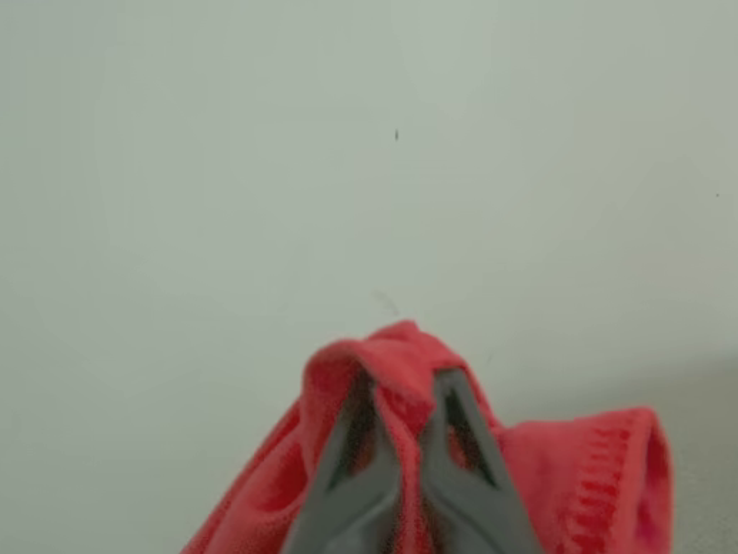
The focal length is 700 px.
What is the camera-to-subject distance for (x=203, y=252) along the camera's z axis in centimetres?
56.8

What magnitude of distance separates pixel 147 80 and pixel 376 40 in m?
0.194

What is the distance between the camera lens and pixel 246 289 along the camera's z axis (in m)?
0.600

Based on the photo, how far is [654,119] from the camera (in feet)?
2.723

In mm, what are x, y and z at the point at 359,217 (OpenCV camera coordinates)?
(-9, -54, 642)

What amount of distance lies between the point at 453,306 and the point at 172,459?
0.325 meters

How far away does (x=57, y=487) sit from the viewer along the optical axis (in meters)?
0.561

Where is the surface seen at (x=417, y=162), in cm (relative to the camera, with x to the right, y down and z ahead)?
(4.5, -10.7, 65.9)

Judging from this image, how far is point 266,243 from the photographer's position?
0.598m

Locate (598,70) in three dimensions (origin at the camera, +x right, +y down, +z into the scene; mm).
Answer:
(245, -220, 751)

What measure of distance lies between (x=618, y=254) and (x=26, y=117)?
688 millimetres

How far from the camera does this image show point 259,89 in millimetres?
551

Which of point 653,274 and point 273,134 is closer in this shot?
point 273,134

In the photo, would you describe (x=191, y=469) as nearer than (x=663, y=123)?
Yes

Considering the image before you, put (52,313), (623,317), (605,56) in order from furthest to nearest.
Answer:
(623,317) > (605,56) > (52,313)

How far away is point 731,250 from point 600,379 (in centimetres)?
29.7

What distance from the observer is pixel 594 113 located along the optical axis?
0.772 meters

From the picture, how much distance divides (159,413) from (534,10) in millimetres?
507

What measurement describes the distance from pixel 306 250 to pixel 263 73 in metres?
0.153

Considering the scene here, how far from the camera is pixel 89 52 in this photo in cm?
47.6

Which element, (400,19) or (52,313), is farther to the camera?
(400,19)

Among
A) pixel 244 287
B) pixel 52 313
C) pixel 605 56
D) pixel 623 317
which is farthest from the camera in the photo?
pixel 623 317

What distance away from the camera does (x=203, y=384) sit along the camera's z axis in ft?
1.994
